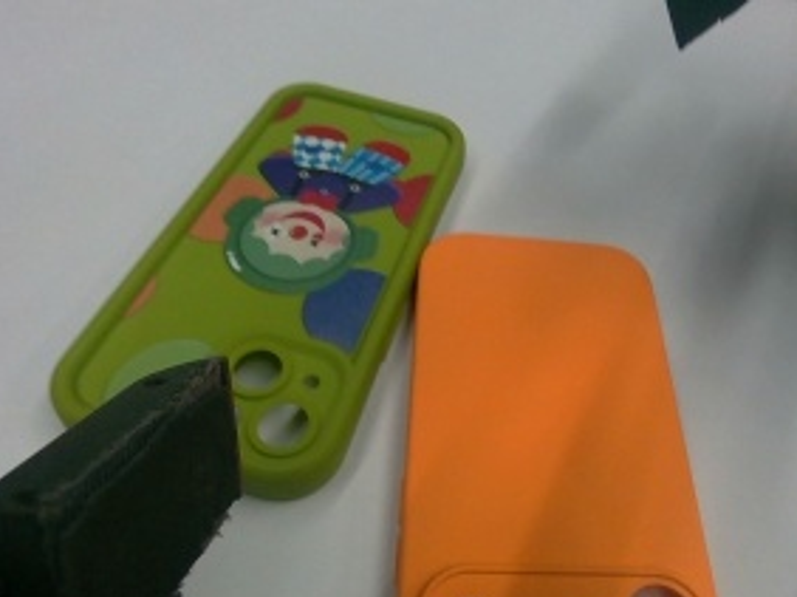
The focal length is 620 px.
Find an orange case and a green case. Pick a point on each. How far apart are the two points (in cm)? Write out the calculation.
Orange case: pixel (549, 425), depth ≈ 16.4 cm
Green case: pixel (272, 284), depth ≈ 17.9 cm
Gap across the image ≈ 8.8 cm
Depth gap = 17.9 − 16.4 = 1.5 cm
Distance = √(gap across the image² + depth gap²) = √(8.8² + 1.5²) = 8.9 cm
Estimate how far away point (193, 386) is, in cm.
7.4
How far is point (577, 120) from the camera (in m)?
0.261
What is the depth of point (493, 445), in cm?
15.8
